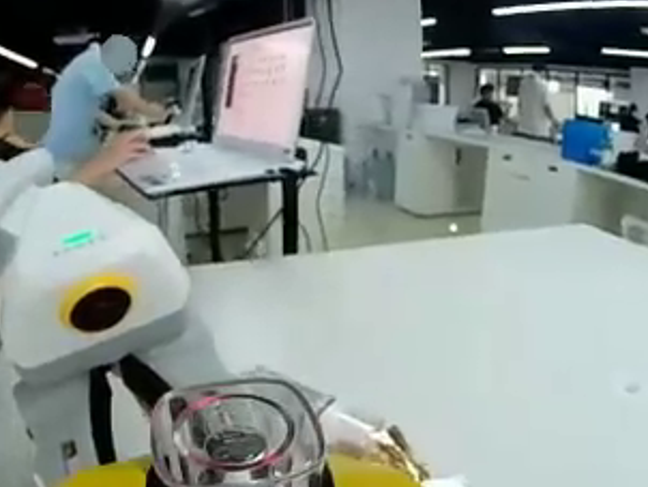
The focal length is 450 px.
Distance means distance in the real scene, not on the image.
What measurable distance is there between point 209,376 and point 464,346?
35.3cm

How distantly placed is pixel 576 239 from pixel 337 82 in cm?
358.9

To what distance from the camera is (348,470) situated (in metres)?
0.09

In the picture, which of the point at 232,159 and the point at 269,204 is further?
the point at 269,204

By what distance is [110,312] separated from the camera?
0.14 m

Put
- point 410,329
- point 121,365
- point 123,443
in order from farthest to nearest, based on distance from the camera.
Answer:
point 410,329
point 123,443
point 121,365

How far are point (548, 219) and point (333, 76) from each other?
8.287 ft

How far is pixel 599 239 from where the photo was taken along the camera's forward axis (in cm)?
90.6

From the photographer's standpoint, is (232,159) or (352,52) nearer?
(232,159)

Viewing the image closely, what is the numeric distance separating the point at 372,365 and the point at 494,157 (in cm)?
274.5

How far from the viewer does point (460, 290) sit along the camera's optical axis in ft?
2.00

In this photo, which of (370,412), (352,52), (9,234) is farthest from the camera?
(352,52)

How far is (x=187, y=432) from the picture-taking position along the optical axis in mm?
96

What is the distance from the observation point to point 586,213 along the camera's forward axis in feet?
7.49

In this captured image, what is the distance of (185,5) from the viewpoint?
0.84 m

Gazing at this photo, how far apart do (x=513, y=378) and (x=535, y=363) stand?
0.146 ft

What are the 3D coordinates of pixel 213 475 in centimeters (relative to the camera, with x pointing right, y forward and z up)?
(-2.2, 8.5, -4.9)

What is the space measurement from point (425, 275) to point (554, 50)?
5.26 metres

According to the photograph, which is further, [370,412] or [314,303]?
[314,303]

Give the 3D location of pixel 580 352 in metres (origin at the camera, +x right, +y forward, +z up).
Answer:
(0.296, 0.447, -0.117)

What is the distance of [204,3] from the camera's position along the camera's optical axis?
760 mm

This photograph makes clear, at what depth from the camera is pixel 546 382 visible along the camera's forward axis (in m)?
0.40

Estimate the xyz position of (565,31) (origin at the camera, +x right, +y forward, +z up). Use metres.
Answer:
(2.928, 4.370, 2.446)
